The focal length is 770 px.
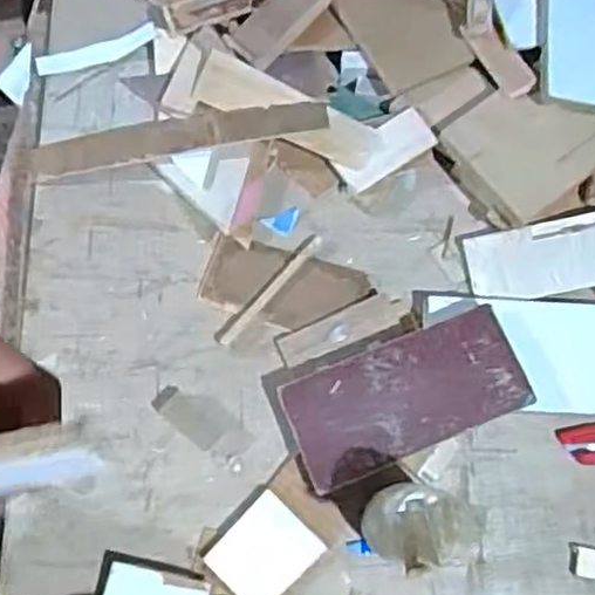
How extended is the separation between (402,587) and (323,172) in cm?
36.8

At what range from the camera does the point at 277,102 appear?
2.229 ft

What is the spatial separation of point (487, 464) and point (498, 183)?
9.62 inches

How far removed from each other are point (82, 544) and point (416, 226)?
0.395m

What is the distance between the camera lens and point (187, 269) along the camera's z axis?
679 millimetres

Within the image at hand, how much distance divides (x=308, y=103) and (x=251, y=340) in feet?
0.709

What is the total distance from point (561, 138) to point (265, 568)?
0.441 metres

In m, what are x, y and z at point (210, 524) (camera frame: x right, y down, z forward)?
(-0.070, 0.182, 0.619)

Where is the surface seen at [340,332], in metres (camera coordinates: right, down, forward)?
(0.037, 0.030, 0.663)

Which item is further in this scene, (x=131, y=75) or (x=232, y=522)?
(x=131, y=75)

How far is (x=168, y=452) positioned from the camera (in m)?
0.637

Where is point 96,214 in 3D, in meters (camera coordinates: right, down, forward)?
(-0.182, -0.075, 0.692)

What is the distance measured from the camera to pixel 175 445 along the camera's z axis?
63.9 centimetres

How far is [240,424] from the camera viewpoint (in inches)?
25.33

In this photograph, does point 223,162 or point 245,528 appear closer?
point 245,528

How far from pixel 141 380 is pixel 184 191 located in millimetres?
170

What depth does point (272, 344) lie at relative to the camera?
0.666 metres

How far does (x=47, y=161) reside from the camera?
2.276 feet

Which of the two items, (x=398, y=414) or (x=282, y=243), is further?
(x=282, y=243)

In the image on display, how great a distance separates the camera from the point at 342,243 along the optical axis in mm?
698

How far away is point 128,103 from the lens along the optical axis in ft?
2.347
